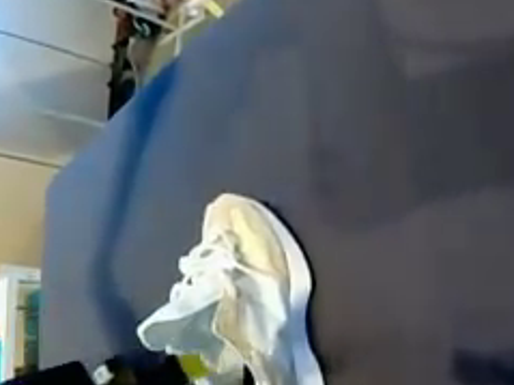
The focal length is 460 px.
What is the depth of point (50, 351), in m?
1.077
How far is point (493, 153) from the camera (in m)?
0.310
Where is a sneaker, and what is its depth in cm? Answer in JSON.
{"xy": [246, 328], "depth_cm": 40.0}
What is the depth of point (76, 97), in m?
2.623
